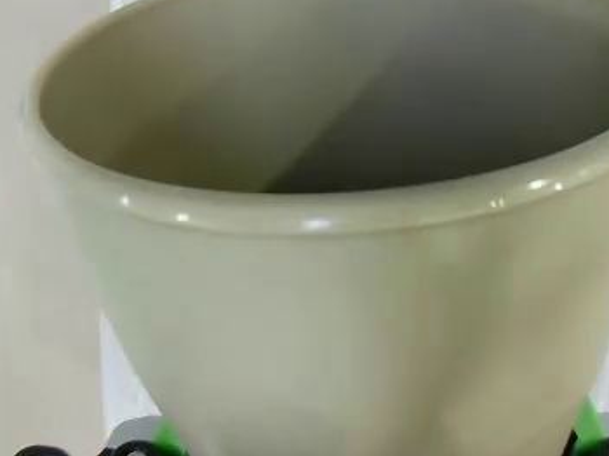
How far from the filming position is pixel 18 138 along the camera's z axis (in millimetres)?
298

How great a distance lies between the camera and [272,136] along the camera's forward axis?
12.2cm

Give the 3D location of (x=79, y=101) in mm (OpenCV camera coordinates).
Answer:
(-34, -18, 90)

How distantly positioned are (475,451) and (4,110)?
11.70 inches

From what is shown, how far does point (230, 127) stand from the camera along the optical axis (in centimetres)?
11.8

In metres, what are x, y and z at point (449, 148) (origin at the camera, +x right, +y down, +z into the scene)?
(0.028, -0.015, 0.119)

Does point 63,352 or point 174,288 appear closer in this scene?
point 174,288

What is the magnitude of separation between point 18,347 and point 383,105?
0.275 m

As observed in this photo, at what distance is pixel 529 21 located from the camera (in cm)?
10.0

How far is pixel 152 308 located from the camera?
66 mm

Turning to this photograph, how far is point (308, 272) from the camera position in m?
0.054

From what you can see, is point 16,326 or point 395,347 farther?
point 16,326

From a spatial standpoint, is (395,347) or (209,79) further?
(209,79)

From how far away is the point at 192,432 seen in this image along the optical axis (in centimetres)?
8.4

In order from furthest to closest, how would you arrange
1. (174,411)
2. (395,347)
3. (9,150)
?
1. (9,150)
2. (174,411)
3. (395,347)

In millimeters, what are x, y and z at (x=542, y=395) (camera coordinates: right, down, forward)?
(29, 21, 73)

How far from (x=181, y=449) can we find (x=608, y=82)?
3.74 inches

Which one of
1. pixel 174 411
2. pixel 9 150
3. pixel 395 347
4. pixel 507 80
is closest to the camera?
pixel 395 347

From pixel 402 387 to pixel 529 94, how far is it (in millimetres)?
64

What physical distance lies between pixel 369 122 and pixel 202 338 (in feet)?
0.230

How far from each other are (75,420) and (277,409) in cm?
28.7

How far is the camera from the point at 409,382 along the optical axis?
6.4 centimetres

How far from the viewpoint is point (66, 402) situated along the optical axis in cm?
31.5
